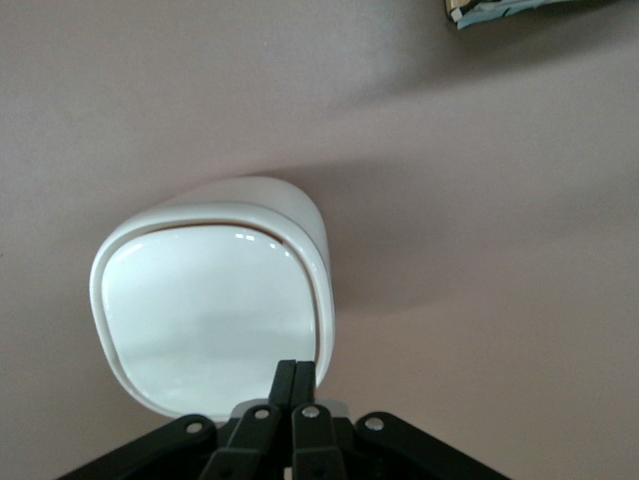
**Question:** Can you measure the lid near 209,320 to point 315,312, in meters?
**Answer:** 0.057 m

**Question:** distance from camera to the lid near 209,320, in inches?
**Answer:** 8.1 in

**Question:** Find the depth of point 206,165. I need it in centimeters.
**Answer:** 31.8 cm

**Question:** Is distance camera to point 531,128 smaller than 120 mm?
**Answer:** nope

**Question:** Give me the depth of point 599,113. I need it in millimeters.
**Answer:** 300 mm

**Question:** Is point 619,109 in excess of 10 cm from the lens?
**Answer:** yep

